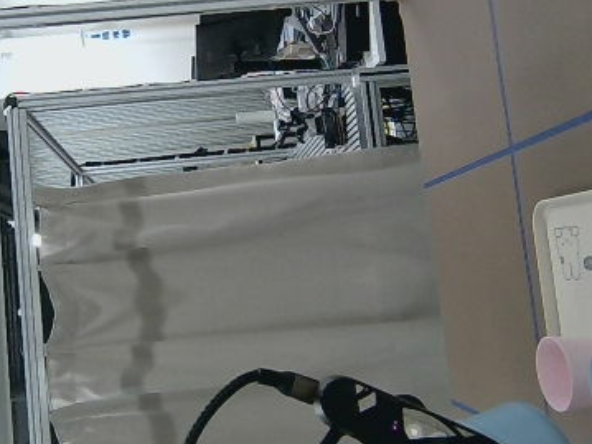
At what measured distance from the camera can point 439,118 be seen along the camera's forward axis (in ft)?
4.379

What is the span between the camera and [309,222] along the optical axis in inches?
79.53

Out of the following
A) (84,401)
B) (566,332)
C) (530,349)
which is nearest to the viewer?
(566,332)

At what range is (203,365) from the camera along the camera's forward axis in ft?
6.464

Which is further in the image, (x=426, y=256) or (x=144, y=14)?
(x=426, y=256)

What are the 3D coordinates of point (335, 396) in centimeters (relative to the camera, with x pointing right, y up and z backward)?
(2.0, -8.9, -39.2)

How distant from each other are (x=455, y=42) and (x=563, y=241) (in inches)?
16.66

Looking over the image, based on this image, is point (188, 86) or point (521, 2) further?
point (188, 86)

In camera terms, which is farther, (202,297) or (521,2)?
(202,297)

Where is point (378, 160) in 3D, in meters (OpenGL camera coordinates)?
(0.216, 0.162, -2.050)

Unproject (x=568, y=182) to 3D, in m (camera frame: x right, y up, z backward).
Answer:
(0.315, 0.047, -0.923)

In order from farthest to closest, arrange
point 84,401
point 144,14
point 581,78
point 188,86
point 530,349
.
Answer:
point 188,86
point 84,401
point 144,14
point 530,349
point 581,78

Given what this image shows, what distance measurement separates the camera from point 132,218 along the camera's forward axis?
197.4 centimetres

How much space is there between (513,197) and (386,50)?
3.546 feet

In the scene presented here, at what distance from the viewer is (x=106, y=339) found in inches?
76.90

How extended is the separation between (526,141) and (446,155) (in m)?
0.312

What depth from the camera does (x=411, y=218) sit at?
80.72 inches

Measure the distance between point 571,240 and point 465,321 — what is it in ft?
1.343

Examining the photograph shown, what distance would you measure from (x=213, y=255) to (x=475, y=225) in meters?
0.918

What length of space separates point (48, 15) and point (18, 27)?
0.201 feet

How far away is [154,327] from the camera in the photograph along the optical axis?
1.967m

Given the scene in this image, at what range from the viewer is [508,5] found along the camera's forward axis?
1.029m

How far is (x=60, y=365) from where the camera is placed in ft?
6.340
